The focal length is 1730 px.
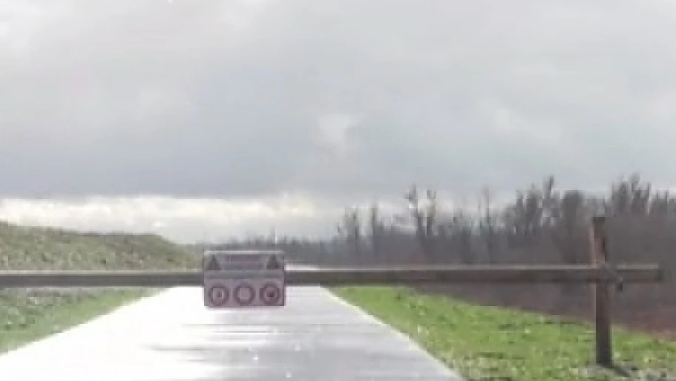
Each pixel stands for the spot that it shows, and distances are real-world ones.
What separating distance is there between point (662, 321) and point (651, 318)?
194 centimetres

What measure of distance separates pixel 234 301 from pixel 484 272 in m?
3.00

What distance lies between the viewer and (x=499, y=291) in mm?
73075

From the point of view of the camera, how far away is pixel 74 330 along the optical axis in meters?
30.6

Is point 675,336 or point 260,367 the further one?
point 675,336

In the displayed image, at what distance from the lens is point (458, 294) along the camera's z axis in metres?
69.8

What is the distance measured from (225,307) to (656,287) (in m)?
54.0

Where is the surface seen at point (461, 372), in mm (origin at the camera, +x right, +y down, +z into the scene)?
(1443, 2122, 20274)

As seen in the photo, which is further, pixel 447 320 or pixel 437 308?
pixel 437 308

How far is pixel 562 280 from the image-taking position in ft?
66.7

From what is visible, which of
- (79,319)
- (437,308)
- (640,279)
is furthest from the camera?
(437,308)

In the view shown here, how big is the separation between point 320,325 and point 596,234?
11.3 meters

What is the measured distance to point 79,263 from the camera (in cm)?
6732

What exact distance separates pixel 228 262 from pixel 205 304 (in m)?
0.55

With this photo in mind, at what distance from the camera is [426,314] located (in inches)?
1581

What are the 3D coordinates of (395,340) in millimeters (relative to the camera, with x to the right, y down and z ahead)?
(905, 2352, 27209)

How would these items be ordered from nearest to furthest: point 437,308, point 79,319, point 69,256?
point 79,319
point 437,308
point 69,256

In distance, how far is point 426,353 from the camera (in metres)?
23.9

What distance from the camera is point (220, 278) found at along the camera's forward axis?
65.1ft

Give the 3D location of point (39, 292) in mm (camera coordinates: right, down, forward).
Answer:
(-7630, 2622, 43915)

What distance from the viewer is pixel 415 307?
4482cm

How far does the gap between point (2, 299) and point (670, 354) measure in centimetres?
1786

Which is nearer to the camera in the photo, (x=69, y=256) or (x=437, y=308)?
(x=437, y=308)
